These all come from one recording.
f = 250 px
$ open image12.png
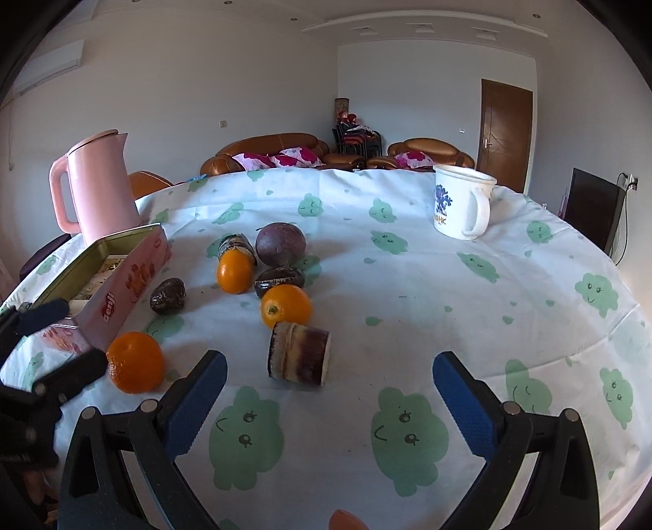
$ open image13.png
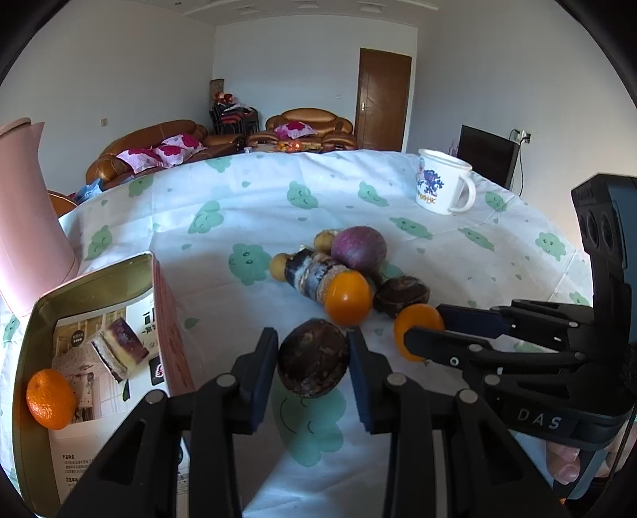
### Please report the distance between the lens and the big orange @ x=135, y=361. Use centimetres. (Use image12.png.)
12.0 centimeters

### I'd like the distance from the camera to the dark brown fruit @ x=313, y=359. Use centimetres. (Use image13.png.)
10.3 centimeters

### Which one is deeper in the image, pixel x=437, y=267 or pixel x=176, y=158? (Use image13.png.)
pixel x=176, y=158

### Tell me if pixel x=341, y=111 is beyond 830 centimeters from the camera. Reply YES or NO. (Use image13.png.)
NO

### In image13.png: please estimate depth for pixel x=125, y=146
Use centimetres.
171.9 centimeters

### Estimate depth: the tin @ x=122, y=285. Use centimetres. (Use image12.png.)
19.4 centimeters

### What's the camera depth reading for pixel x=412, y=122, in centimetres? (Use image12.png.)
337.8 centimeters

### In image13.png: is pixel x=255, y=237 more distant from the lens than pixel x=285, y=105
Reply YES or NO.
NO

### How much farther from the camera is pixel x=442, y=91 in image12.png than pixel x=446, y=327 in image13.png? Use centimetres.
268.7 centimeters

